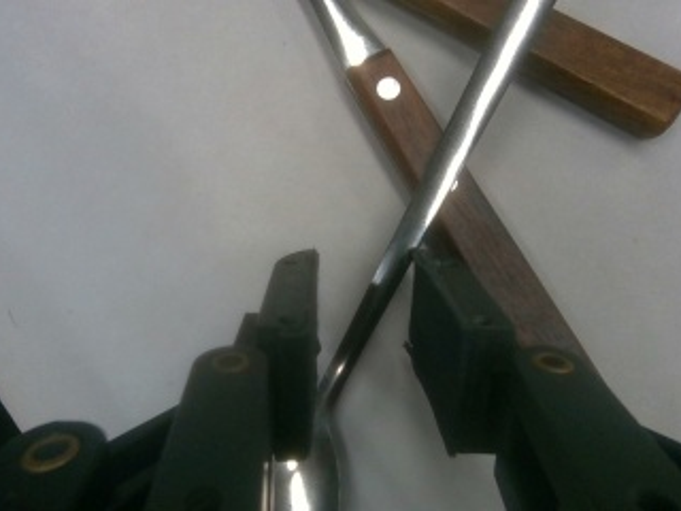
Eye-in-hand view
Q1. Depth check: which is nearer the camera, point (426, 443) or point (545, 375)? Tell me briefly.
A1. Point (545, 375) sits closer.

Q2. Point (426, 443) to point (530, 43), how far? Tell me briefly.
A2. Best guess: 3.9 inches.

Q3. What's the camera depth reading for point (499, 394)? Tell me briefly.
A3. Maybe 2.8 inches.

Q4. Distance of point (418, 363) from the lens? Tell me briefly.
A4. Approximately 3.6 inches.

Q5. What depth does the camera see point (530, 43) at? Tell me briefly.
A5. About 4.3 inches.

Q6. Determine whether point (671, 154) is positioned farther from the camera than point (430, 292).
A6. Yes

